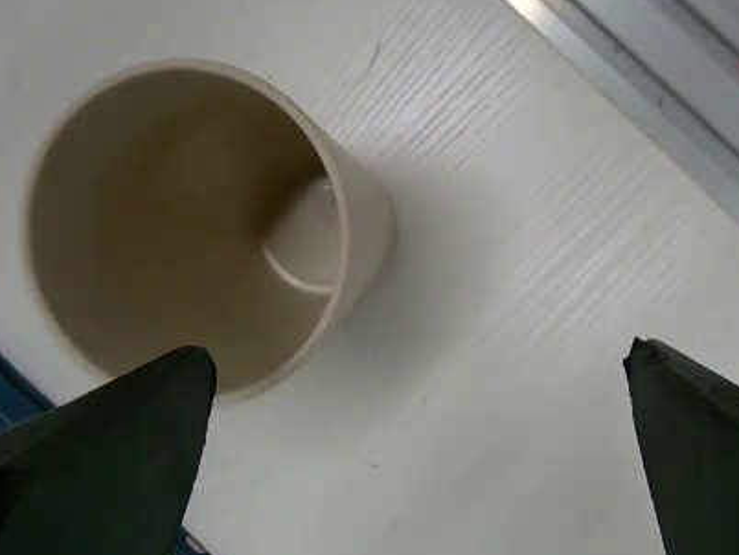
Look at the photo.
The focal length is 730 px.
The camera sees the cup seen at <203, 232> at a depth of two hundred sixty-six millimetres.
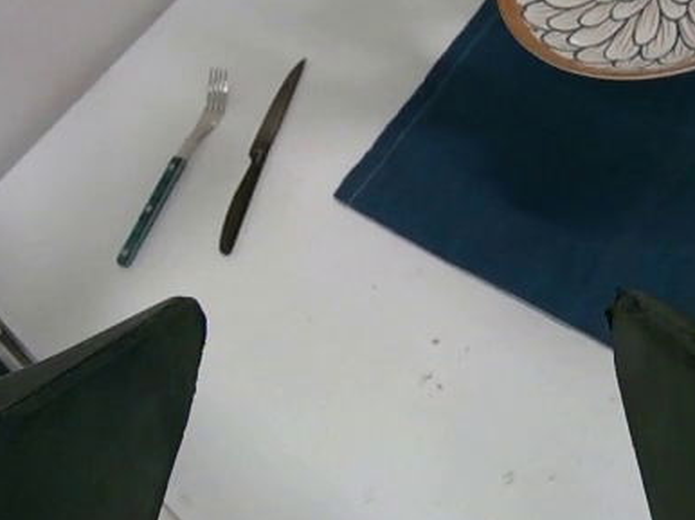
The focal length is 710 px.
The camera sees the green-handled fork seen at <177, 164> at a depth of six hundred ninety-eight millimetres.
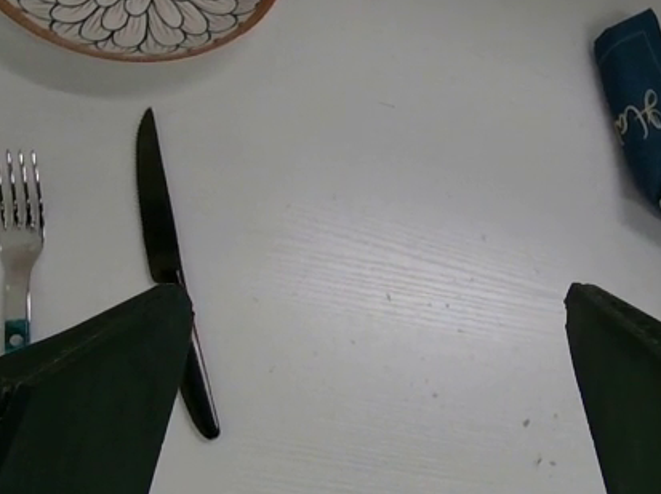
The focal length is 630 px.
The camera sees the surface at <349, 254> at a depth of four hundred thirty-two millimetres.
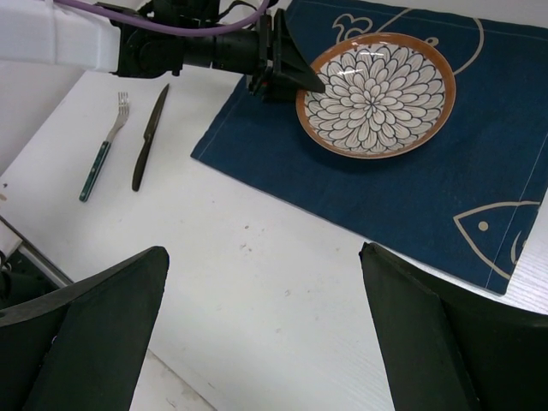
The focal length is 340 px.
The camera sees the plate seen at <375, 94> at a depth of four hundred eighty millimetres.
